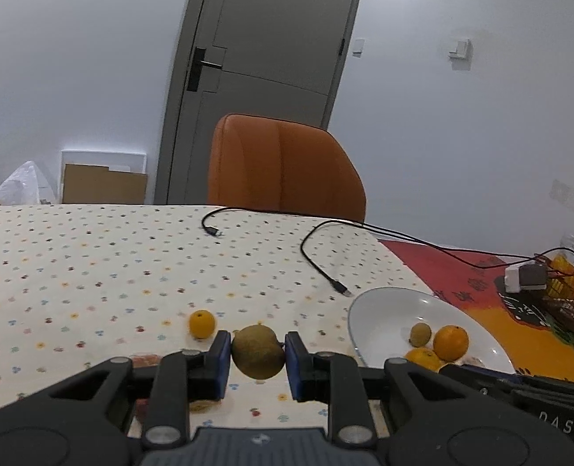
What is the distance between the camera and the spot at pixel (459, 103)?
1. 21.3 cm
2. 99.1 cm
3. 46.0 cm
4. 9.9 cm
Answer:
2
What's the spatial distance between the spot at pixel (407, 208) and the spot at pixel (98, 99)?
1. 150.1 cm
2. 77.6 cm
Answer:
1
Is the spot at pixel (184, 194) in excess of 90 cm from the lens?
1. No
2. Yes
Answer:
2
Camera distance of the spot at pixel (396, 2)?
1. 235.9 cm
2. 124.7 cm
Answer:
2
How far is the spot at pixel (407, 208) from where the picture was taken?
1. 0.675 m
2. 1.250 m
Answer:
2
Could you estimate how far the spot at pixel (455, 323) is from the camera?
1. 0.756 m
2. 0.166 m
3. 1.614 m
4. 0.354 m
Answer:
4
